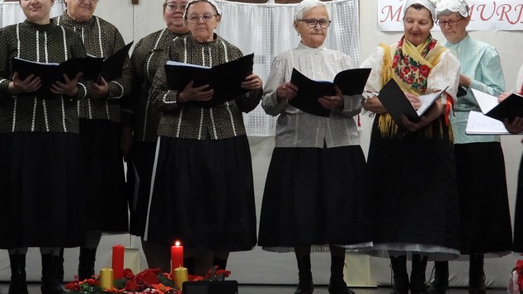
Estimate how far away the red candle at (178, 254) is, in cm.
1145.5
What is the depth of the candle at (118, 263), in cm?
1145.5
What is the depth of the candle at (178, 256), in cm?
1145.5
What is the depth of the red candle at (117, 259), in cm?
1145.5
